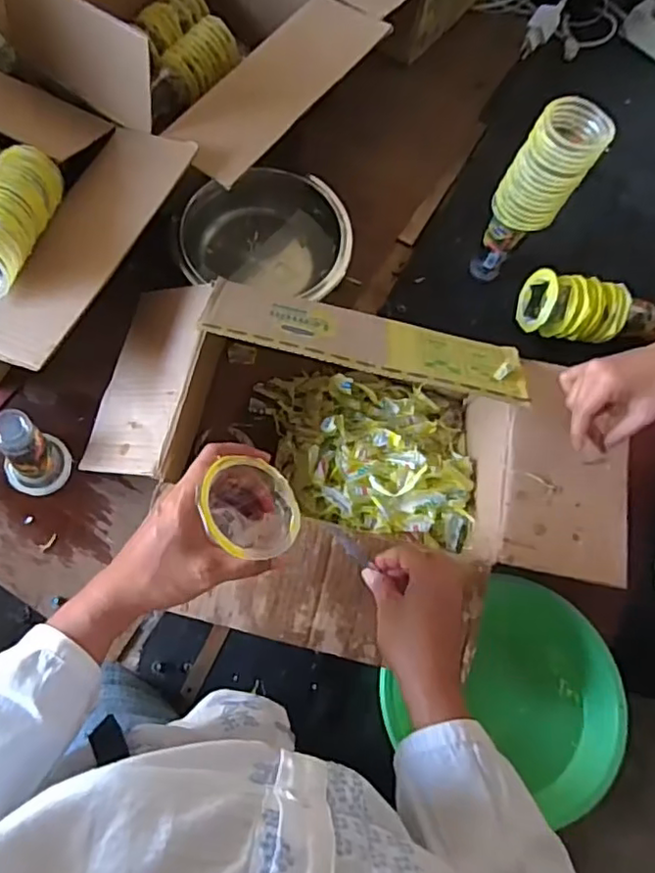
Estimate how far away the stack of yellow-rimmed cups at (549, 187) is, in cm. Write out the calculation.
Opposite edges: (593, 102), (475, 280)
Actual size ≈ 25.3 cm
Size in the image = √((593 − 475)² + (280 − 102)²) = 214 px
Focal length ≈ 610 px
Distance from the camera = focal length × actual size / size in the image = 610 × 25.3 / 214 = 72.1 cm
